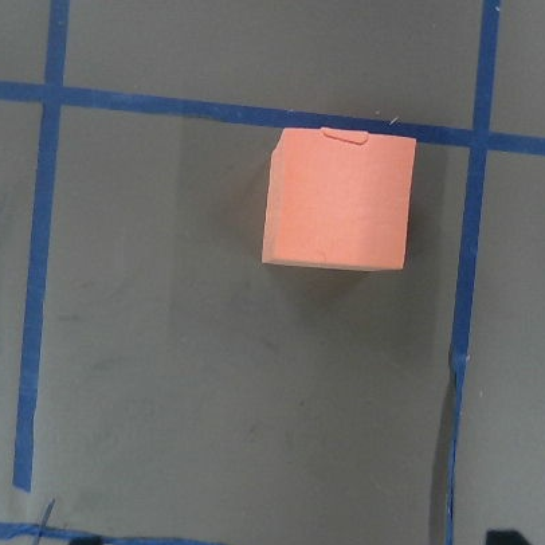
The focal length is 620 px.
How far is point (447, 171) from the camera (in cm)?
34.7
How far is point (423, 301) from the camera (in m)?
0.352
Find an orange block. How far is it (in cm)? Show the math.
Pixel: (338, 181)
Endpoints: (332, 267), (345, 131)
Size in the image = √((345 - 332)² + (267 - 131)²) = 137 px
Actual size ≈ 6.2 cm
Depth = focal length · actual size / size in the image = 620 · 6.2 / 137 = 28.1 cm
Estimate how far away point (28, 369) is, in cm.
34.1
